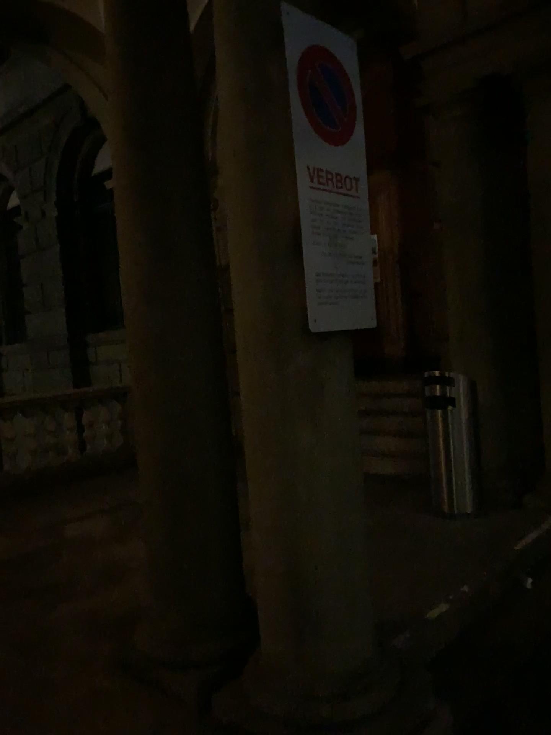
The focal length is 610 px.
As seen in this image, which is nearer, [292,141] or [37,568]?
[292,141]

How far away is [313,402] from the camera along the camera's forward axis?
2.01 meters

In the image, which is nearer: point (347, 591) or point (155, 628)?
point (347, 591)

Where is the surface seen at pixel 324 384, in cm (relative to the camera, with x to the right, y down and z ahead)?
(17, 8, 202)

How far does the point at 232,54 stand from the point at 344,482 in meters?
1.47

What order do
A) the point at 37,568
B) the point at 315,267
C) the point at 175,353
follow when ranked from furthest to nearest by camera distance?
the point at 37,568 > the point at 175,353 > the point at 315,267

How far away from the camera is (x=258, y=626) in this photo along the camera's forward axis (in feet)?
7.08

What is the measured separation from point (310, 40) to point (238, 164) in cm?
47

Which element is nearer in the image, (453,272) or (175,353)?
(175,353)

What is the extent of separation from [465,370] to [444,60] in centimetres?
236

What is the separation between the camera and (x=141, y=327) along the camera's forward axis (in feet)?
8.16

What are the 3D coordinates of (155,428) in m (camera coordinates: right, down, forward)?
(-0.49, 0.28, 2.48)

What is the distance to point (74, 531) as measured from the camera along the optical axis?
455 cm

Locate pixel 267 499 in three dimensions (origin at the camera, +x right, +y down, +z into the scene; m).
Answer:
(-0.02, 0.47, 2.06)

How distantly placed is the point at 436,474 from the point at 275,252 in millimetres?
2867

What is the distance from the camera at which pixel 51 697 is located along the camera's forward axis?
94.9 inches

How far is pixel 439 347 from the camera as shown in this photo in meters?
4.76

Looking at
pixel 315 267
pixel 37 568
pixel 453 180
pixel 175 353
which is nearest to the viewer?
pixel 315 267

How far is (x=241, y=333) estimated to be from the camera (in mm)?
2115

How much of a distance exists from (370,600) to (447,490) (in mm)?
2331

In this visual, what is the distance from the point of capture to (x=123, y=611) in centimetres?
316

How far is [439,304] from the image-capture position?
188 inches

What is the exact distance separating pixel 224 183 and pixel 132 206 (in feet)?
1.83
